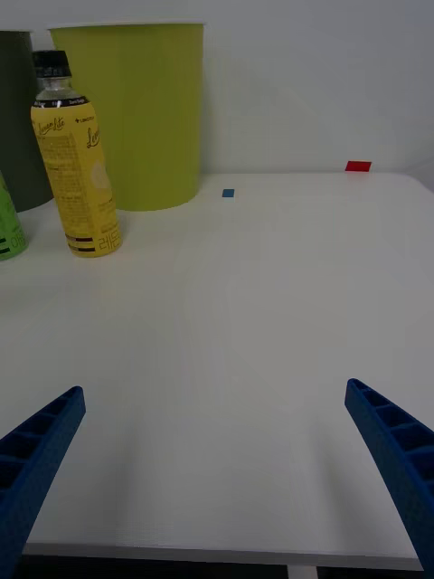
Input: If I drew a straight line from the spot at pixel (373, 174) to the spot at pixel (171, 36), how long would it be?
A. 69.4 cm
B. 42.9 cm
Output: B
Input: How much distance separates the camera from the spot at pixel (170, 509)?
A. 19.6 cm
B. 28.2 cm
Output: A
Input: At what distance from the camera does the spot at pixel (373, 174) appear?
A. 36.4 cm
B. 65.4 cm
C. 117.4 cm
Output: B
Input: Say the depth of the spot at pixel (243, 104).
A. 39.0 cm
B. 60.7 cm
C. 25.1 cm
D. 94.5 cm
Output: B
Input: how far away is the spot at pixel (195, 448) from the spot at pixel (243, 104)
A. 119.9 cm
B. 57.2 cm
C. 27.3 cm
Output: B
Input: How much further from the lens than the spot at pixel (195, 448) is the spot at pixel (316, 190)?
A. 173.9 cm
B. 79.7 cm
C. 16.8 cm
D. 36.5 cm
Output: D
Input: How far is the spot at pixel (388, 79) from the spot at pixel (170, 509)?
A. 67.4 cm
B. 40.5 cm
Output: A
